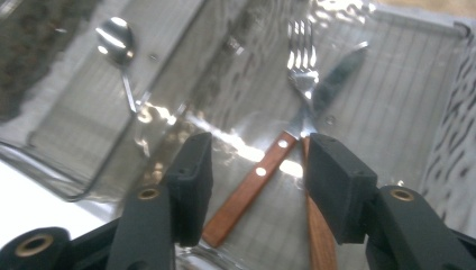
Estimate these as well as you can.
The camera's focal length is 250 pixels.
Prompt: To set a block down between the spoon at (115, 32) and the handle at (225, 218) in the image, which side of the spoon at (115, 32) should it go on, left or right?
Response: right

Prompt: With a barrier placed midway between the handle at (225, 218) and the spoon at (115, 32), which side of it in the image, left or right, would the arm reach to grab the spoon at (115, 32)?
Response: left

